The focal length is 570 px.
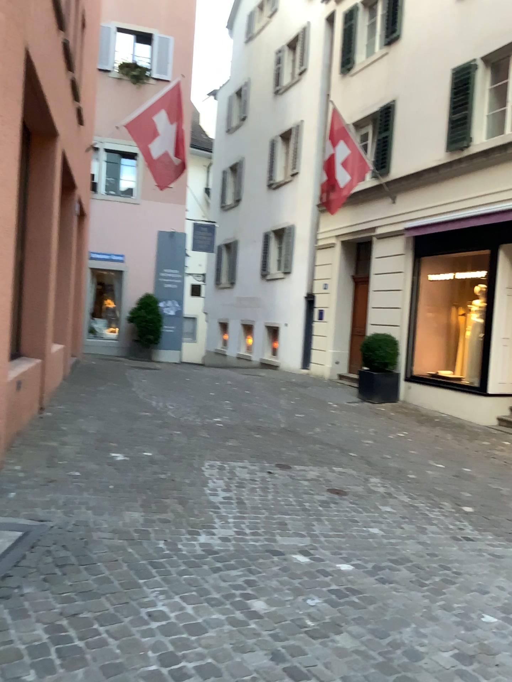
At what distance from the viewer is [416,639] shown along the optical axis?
8.61 feet

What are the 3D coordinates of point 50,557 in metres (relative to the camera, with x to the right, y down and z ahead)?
(-1.04, 1.14, 2.90)

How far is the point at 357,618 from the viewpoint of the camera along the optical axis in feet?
8.98

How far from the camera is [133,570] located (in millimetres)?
2857

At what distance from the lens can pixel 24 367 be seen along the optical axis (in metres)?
4.34

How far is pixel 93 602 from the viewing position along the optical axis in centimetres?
249

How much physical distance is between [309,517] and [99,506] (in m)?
1.53

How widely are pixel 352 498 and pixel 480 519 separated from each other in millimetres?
1099

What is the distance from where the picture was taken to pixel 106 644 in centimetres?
221

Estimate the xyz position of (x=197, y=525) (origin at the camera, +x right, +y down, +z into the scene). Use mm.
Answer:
(-375, 1247, 3703)

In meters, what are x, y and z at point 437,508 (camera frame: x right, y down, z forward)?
(1.59, 1.53, 4.97)

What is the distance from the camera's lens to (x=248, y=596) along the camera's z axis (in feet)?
9.07

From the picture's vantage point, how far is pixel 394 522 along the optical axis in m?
4.40

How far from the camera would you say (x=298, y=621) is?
8.57 ft
